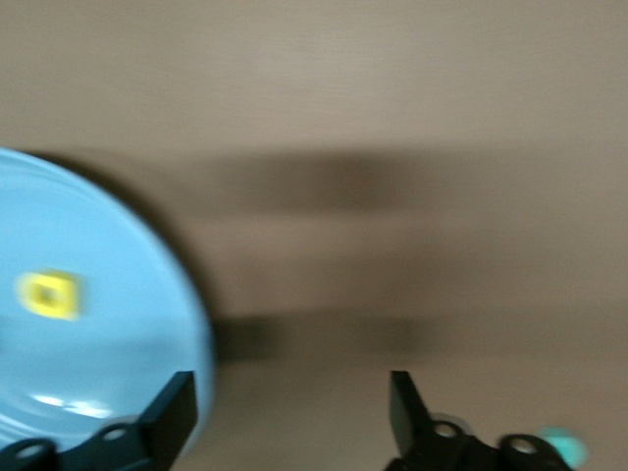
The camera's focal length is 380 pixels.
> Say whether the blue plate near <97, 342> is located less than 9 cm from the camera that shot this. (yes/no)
no
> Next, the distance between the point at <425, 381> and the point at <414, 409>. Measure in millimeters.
101 mm or so.
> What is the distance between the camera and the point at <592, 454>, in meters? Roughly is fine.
It's roughly 0.22 m from the lens.
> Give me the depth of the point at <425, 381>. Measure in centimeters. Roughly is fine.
About 21 cm.
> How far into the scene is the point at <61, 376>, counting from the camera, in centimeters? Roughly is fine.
The depth is 22 cm.
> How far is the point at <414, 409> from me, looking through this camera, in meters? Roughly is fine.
Maybe 0.12 m.
